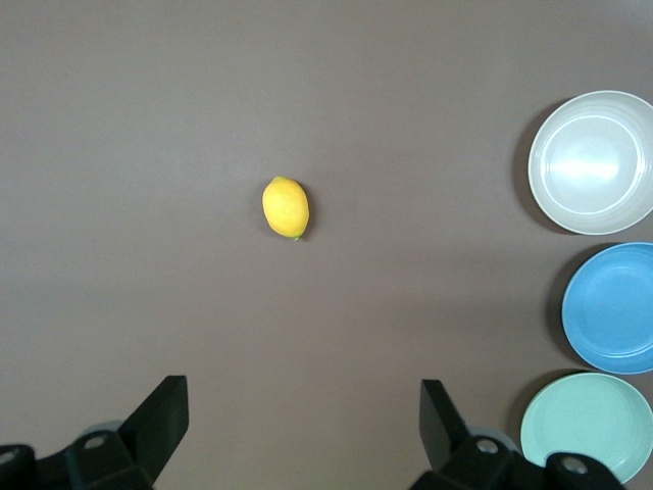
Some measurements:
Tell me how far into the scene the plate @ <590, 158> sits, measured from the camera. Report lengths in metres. 0.563 m
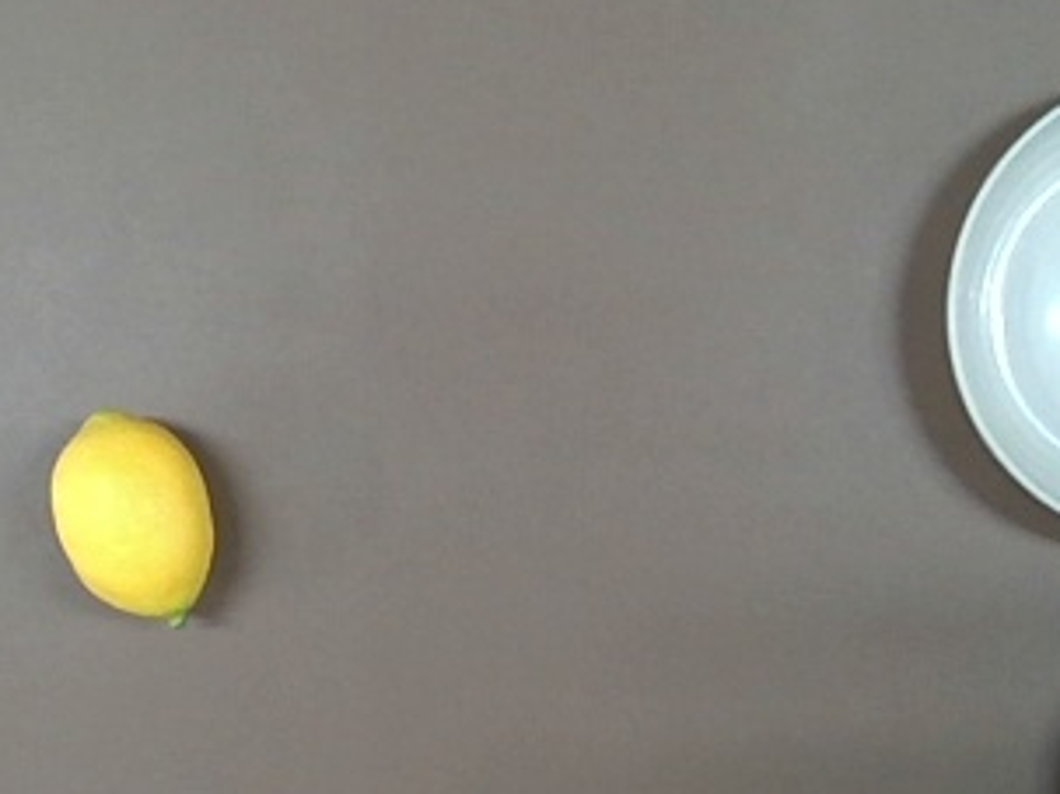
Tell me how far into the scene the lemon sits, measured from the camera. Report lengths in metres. 0.546 m
